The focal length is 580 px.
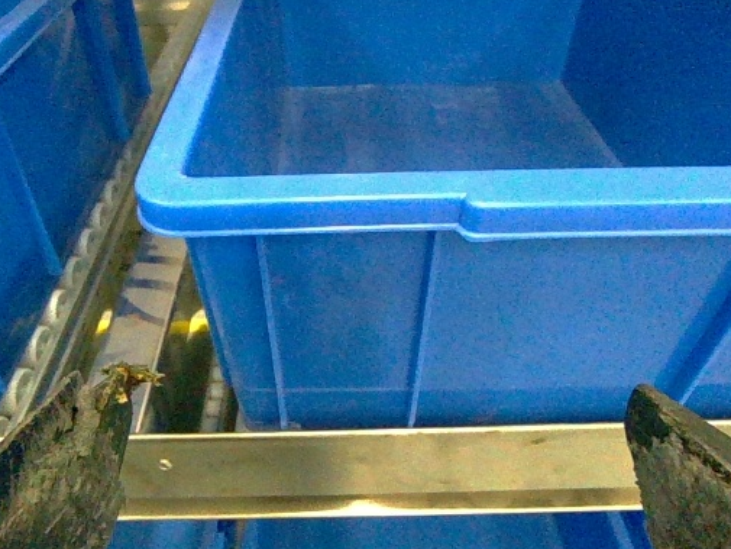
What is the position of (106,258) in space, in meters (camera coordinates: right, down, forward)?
(-0.194, -0.012, 0.420)

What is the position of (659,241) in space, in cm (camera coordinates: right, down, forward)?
(11.2, -1.3, 22.5)

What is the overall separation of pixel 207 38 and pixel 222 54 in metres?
0.040

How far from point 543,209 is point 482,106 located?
0.479 m

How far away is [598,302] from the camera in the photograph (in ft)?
0.813

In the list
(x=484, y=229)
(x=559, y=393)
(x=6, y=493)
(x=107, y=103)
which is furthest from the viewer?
(x=107, y=103)

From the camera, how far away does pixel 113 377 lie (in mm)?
92

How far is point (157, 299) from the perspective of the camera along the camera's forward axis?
1.292 feet

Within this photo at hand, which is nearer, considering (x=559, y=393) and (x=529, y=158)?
(x=559, y=393)

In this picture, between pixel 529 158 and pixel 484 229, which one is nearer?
pixel 484 229

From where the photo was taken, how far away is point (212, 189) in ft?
0.665

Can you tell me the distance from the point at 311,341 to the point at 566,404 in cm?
13.8

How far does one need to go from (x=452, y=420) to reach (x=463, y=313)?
0.086m

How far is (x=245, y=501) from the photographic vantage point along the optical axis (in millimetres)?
313

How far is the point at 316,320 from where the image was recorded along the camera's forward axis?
0.253 metres

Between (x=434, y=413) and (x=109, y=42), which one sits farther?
(x=109, y=42)

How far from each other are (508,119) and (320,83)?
0.715 ft

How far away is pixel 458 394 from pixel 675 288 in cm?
11.0

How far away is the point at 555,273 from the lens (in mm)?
235

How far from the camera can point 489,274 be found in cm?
23.5

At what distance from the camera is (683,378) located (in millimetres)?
282

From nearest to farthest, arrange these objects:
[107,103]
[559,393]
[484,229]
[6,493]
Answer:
[6,493], [484,229], [559,393], [107,103]

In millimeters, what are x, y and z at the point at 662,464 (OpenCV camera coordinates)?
(45, 29, 90)
